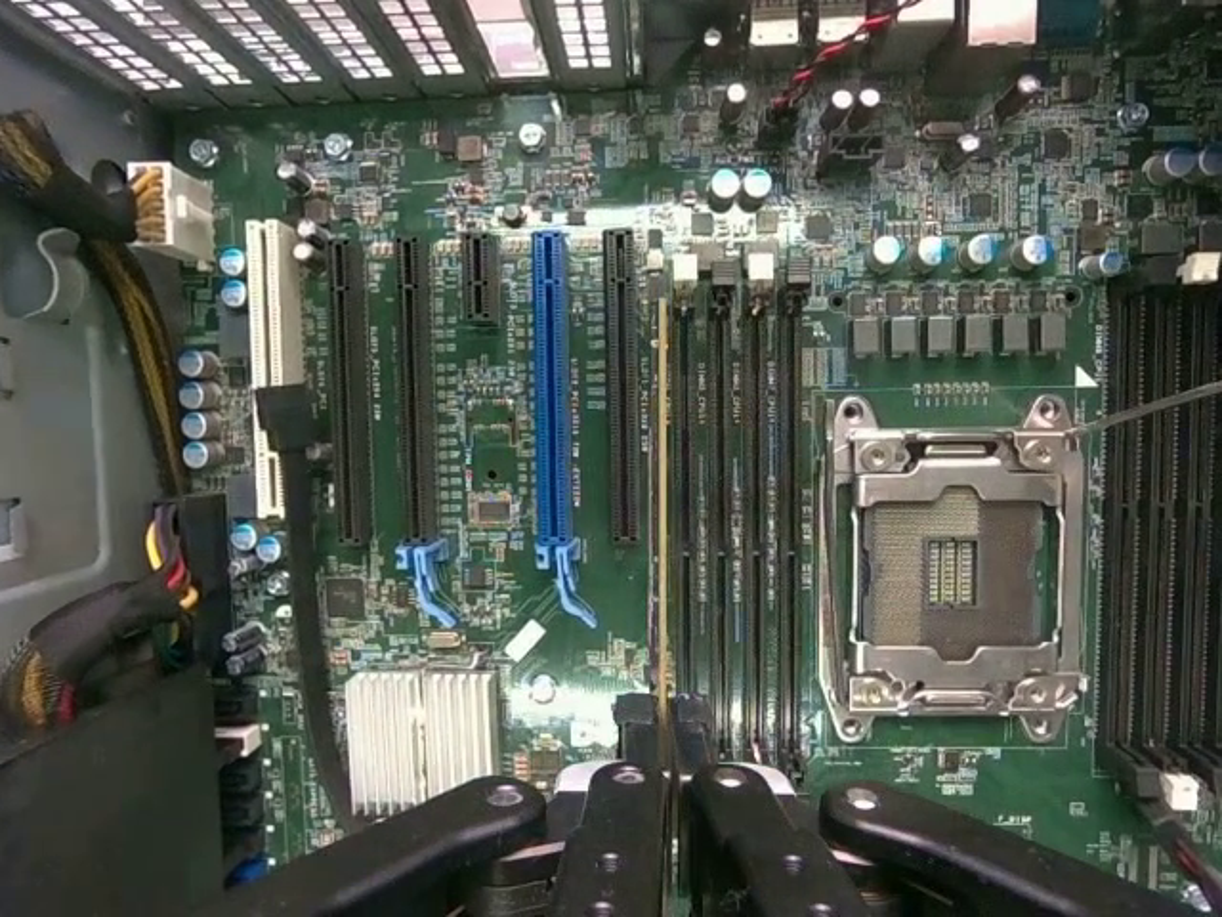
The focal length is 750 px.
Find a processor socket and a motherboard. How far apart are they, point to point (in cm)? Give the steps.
Processor socket: at (961, 619), depth ≈ 21.9 cm
Motherboard: at (701, 386), depth ≈ 22.0 cm
Difference across the image ≈ 10.2 cm
Depth difference = 22.0 - 21.9 = 0.1 cm
Straight-line distance = √(difference across the image² + depth difference²) = √(10.2² + 0.1²) = 10.2 cm
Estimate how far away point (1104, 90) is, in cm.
21.1
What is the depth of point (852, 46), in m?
0.20
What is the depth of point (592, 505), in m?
0.23
